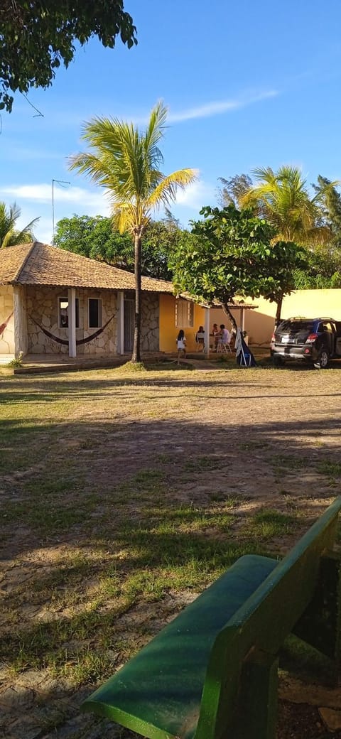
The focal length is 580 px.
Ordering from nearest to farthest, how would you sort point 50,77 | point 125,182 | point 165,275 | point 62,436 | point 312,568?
point 312,568 → point 50,77 → point 62,436 → point 125,182 → point 165,275

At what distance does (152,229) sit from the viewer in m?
34.4

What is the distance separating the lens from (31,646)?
8.54 feet

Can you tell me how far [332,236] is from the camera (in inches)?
853

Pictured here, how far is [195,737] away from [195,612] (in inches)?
28.6

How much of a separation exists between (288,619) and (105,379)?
41.9 ft

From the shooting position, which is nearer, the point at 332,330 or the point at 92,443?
the point at 92,443

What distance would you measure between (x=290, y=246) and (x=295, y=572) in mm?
16252

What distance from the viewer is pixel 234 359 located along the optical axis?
21.5 metres

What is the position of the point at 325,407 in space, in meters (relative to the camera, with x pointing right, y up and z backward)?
(2.65, -0.65, -9.87)

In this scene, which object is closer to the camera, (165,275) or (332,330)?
(332,330)

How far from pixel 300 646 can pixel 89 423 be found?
5931 mm

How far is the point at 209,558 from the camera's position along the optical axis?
3.45 meters

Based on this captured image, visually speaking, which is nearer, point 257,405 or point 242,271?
point 257,405

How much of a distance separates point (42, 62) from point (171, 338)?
18.8 meters

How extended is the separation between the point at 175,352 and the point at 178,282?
5862mm

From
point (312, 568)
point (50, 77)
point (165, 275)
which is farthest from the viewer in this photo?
point (165, 275)

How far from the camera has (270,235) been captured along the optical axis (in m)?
17.4

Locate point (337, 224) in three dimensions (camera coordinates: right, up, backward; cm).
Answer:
(1264, 1092, -4362)

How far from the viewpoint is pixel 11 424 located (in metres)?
8.09

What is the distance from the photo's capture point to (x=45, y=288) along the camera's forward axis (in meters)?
20.6

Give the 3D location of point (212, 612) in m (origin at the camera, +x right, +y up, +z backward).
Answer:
(0.16, -0.91, -2.16)

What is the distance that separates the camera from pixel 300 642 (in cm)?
262
